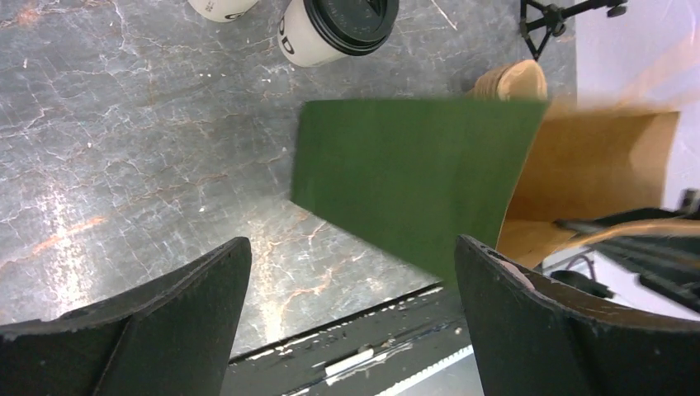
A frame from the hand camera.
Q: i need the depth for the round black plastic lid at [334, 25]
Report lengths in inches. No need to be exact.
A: 11 inches
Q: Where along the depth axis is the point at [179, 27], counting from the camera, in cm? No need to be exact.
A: 33 centimeters
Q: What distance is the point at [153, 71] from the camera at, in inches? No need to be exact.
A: 13 inches
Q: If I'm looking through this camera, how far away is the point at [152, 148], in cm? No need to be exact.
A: 33 centimeters
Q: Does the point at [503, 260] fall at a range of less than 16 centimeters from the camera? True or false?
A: true
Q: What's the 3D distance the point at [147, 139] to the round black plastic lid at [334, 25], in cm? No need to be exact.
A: 20 centimeters
